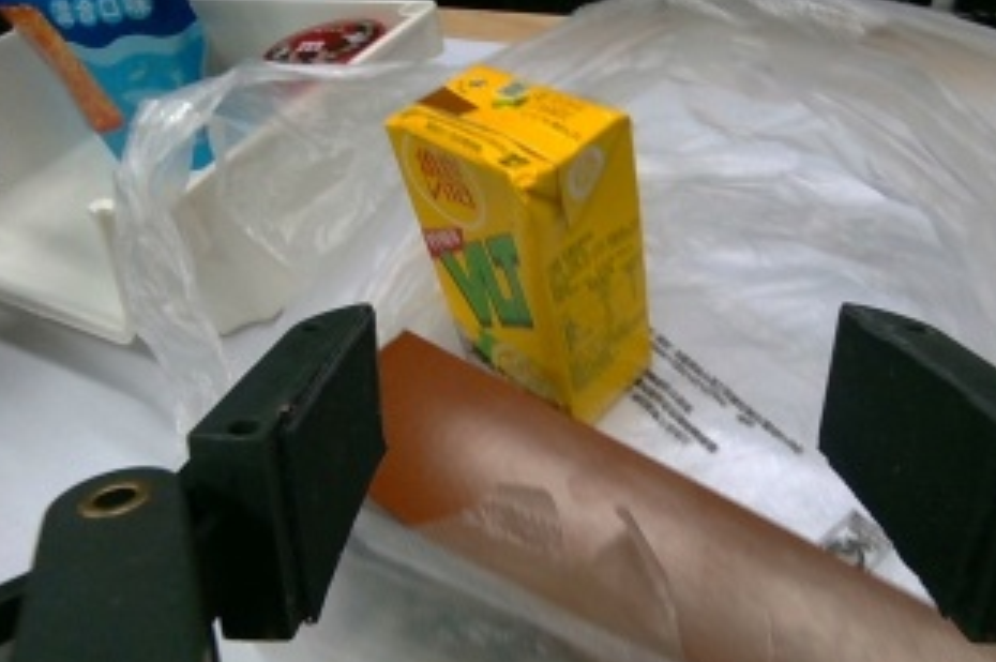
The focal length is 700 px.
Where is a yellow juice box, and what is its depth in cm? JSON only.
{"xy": [544, 236], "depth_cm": 18.8}
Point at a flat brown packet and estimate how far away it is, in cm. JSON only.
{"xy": [618, 551], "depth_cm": 15.2}
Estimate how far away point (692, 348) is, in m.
0.264
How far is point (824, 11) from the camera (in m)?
0.184
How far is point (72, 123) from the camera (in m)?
0.477
